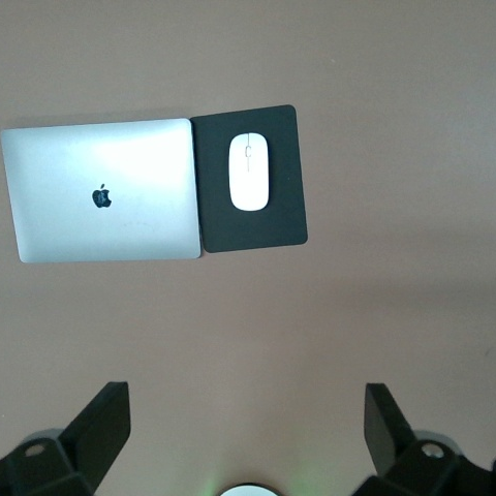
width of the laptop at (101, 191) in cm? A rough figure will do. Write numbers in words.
twenty-one centimetres
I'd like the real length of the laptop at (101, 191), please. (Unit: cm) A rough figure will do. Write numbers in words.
thirty centimetres
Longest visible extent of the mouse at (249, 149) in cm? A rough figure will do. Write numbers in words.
twelve centimetres
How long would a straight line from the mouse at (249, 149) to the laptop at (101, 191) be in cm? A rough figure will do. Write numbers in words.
twenty-four centimetres
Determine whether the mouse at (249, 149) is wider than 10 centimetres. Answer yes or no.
no
